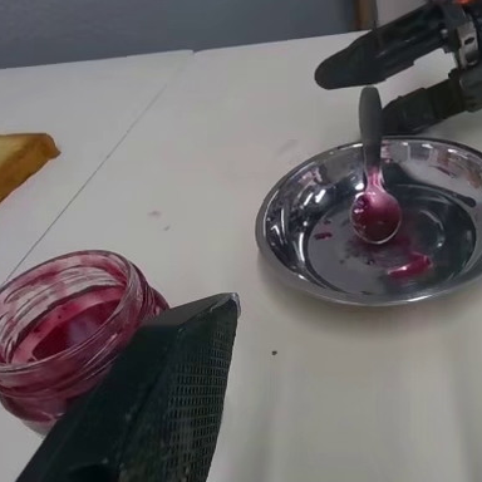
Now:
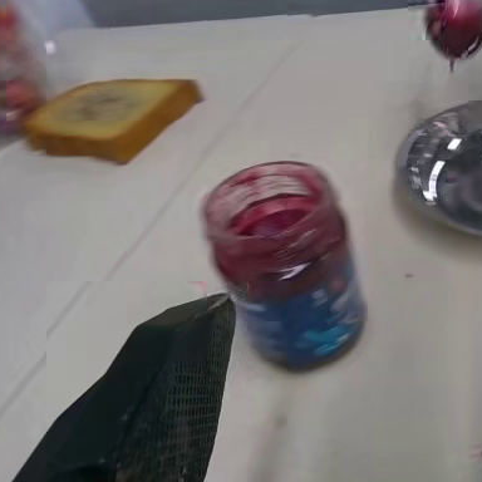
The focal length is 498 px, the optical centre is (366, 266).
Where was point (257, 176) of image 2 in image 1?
[57, 270]
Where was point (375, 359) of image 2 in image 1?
[233, 460]
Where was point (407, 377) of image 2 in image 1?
[267, 479]
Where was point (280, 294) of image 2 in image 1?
hidden
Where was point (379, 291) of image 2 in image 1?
[242, 373]
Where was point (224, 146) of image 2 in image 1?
[82, 208]
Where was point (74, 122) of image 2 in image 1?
out of view
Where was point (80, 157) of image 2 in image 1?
out of view
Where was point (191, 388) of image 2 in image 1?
on the gripper
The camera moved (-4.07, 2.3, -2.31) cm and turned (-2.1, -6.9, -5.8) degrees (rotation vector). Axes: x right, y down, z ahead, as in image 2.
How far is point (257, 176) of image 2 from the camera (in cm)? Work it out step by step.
Match in image 1: (57, 270)
Lens distortion: too large to triangulate
Depth ≈ 20.6 cm
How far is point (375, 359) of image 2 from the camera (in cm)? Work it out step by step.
Match in image 1: (233, 460)
Lens distortion: small
Without the rotation = (233, 460) rotated by (2.1, 6.9, 5.8) degrees = (280, 424)
Shift in x = 280 − 375 = -95 px
Pixels from centre = 280 − 366 = -86 px
Depth = (focal length × move right − pixels from centre × move ahead) ÷ shift = (498 × (-4.07) − (-86) × (-2.31)) ÷ (-95) = (-2026.86 − 198.66) ÷ (-95) = -2225.52 ÷ (-95) = 23.4 cm
